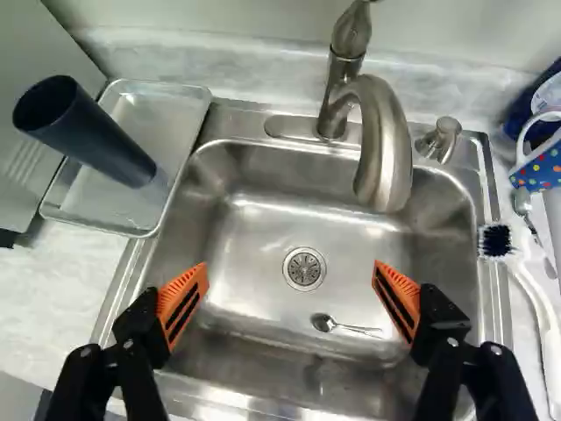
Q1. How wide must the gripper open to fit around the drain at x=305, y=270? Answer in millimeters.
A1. Approximately 112 millimeters.

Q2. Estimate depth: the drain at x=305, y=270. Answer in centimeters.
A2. Close to 54.7 centimeters.

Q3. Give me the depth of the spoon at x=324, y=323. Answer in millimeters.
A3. It's 502 millimeters away.

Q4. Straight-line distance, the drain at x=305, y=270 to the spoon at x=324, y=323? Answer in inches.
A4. About 5.1 inches.

